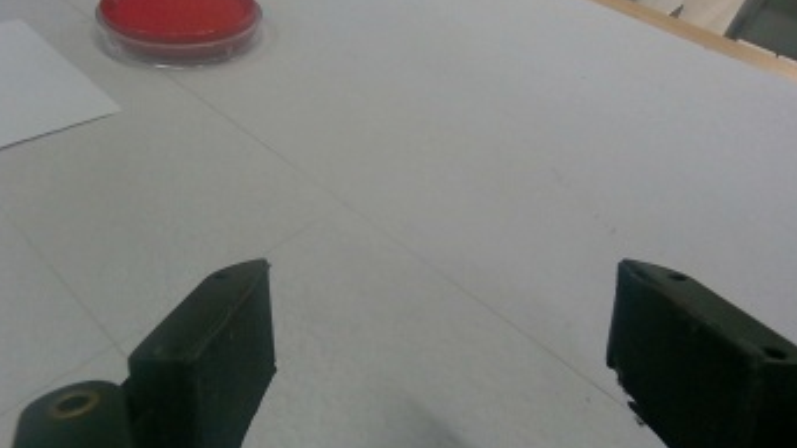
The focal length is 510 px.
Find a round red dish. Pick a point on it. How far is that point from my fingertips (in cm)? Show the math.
Where the fingertips would meet: pixel (436, 293), depth ≈ 11.2 cm
Round red dish: pixel (170, 24), depth ≈ 24.5 cm
Forward = object depth - fingertip depth = 24.5 - 11.2 = 13.3 cm
Right of the fingertips ≈ -11.9 cm
Down from the fingertips ≈ -12.3 cm
Total distance = sqrt(forward^2 + right^2 + down^2) = sqrt(13.3^2 + (-11.9)^2 + (-12.3)^2) = 21.7 cm
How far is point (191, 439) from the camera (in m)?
0.07
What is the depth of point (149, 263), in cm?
16.5
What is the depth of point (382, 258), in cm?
17.8
